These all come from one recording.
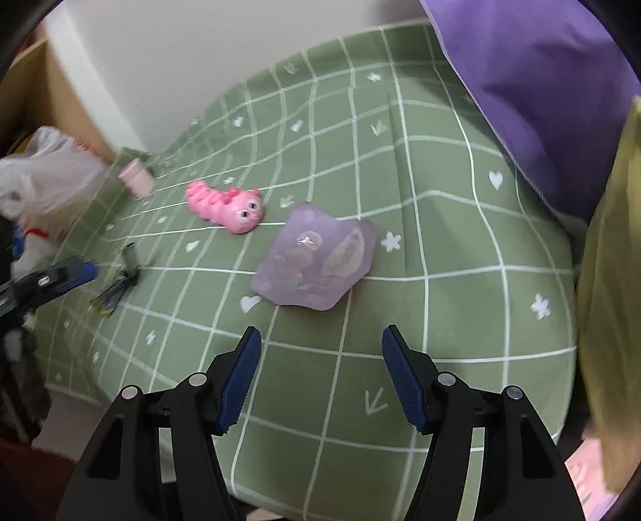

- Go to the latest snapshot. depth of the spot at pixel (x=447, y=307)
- 125 mm.
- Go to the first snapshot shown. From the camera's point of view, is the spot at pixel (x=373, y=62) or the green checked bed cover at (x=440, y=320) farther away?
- The spot at pixel (x=373, y=62).
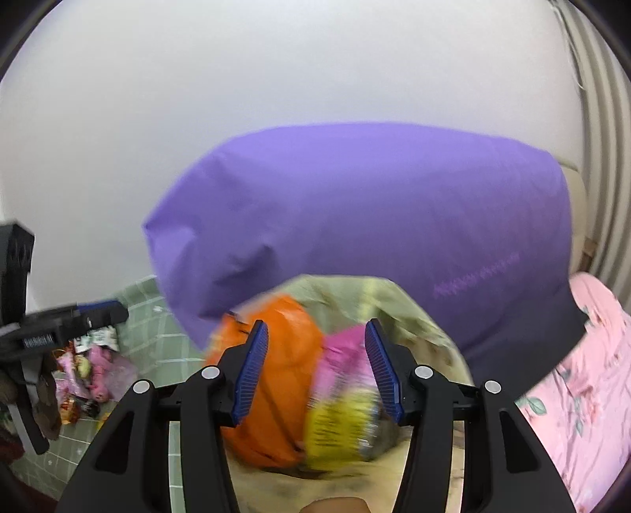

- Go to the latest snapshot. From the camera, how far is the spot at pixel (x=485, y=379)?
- 399 mm.
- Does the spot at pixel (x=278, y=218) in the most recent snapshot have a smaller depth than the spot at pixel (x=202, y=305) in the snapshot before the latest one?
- No.
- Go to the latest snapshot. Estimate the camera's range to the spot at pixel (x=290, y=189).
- 293 mm.
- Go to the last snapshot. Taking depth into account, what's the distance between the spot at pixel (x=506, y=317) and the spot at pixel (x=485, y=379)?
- 167 mm.
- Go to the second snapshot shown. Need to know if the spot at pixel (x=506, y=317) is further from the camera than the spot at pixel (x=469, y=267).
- Yes.
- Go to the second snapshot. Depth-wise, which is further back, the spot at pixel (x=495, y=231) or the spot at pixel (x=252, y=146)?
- The spot at pixel (x=495, y=231).
